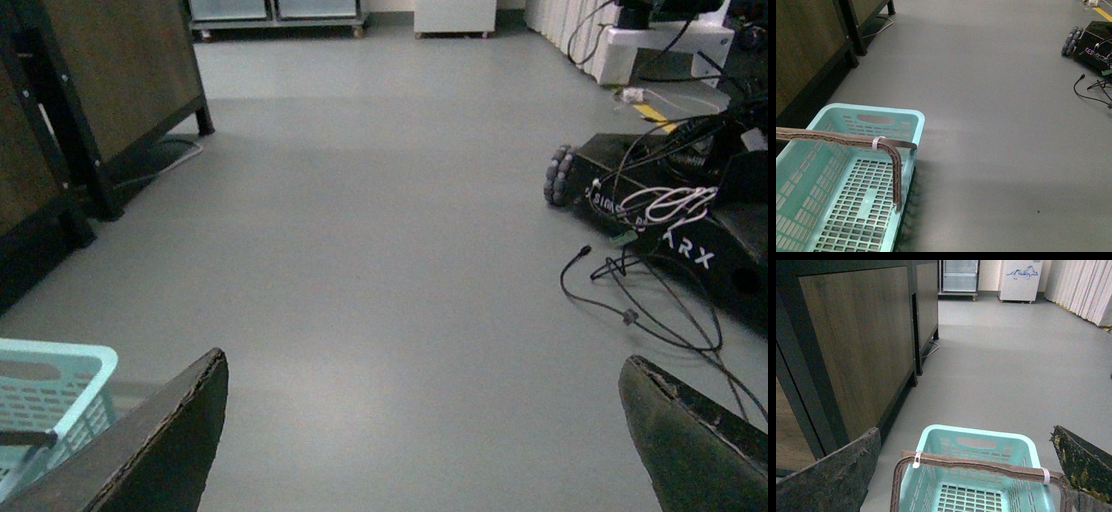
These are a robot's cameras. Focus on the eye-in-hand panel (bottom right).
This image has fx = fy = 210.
> What's the depth of the point at (902, 283) in this frame?
86.9 cm
> Camera-to-basket near (981, 436) range?
54.5 cm
> When you look at this picture and think about how far things are from the camera, which would you say is nearer, the point at (1004, 466) or the point at (898, 372)?
The point at (1004, 466)
> checking depth order, the point at (843, 296) or the point at (899, 466) nearer the camera?
The point at (899, 466)
> Estimate, in the real 3D scene, the distance from the basket near (981, 436) to the point at (974, 438).
1.8 cm
> Who's farther from the camera here, the point at (1064, 467) or the point at (974, 438)?
The point at (974, 438)
